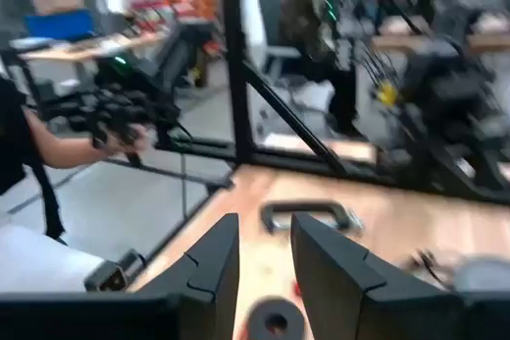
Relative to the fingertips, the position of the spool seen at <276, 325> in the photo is lower.
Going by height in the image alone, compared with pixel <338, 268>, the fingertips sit higher.
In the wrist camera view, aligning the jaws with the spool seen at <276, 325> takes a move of 0.039 m to the right and 0.235 m down.
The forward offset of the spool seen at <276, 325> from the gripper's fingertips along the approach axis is 0.184 m.
